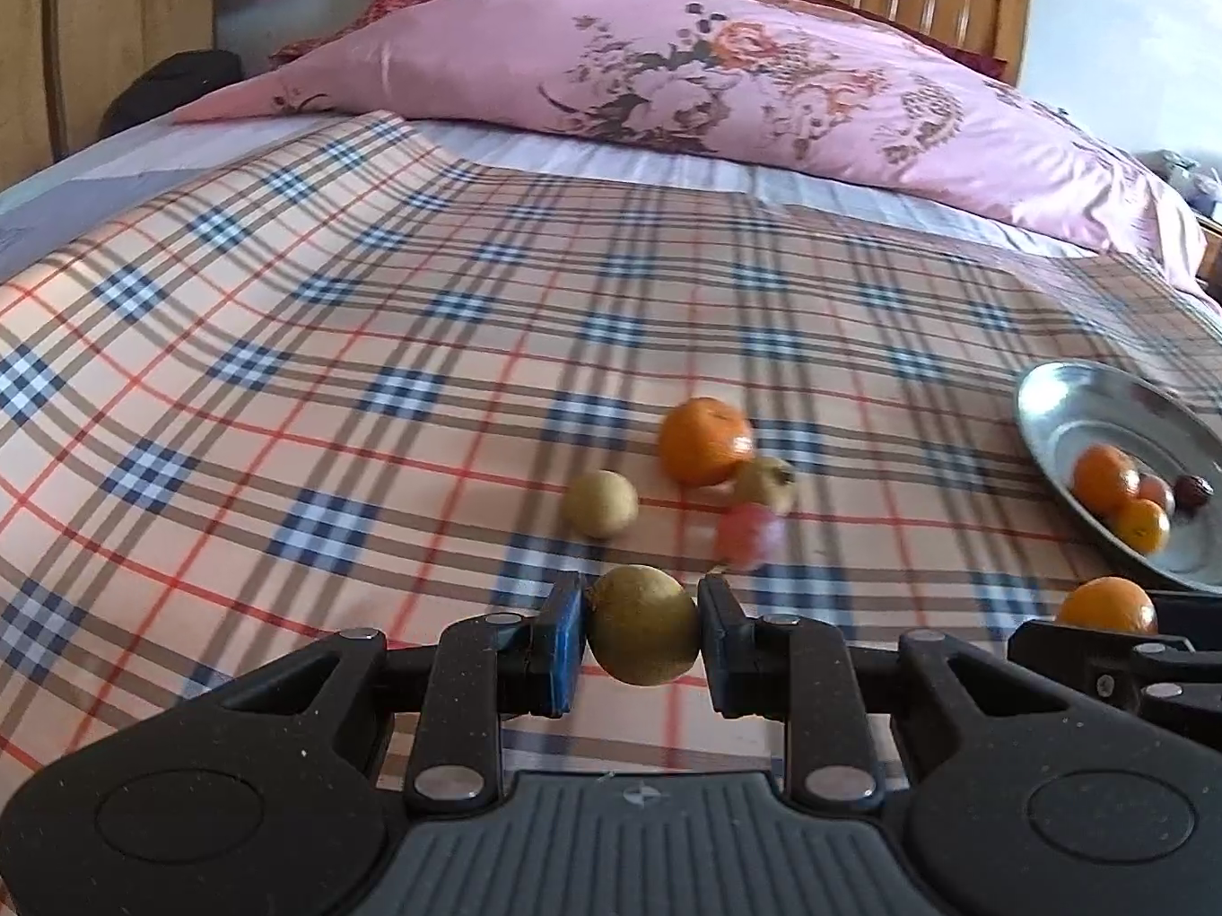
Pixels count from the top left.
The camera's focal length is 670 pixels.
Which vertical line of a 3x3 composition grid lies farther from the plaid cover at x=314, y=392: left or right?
right
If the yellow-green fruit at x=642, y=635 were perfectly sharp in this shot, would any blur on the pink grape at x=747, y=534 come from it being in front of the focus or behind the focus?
behind the focus
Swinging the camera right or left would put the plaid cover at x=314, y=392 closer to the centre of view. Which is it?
left
